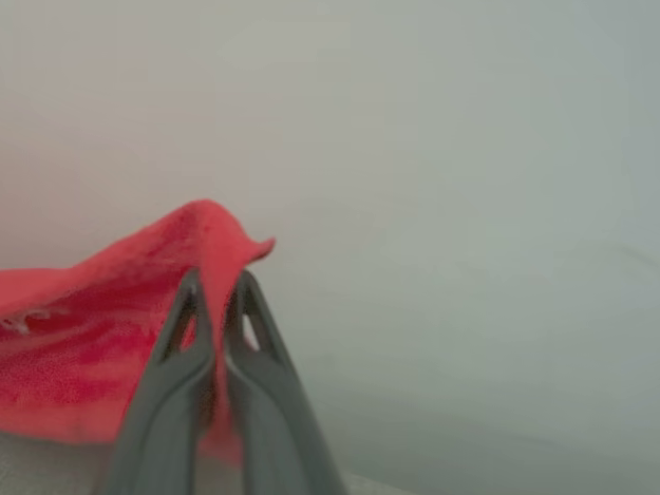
How far is the pale wall near x=489, y=90 from where the picture was taken?
1) 17 in 2) 24 in 3) 11 in
3) 11 in
Which is more close to camera, pixel x=288, y=193 or pixel x=478, y=414?
1) pixel x=288, y=193 2) pixel x=478, y=414
1) pixel x=288, y=193
Camera-to-pixel x=425, y=353 range?
1) 16 in 2) 32 in
1) 16 in
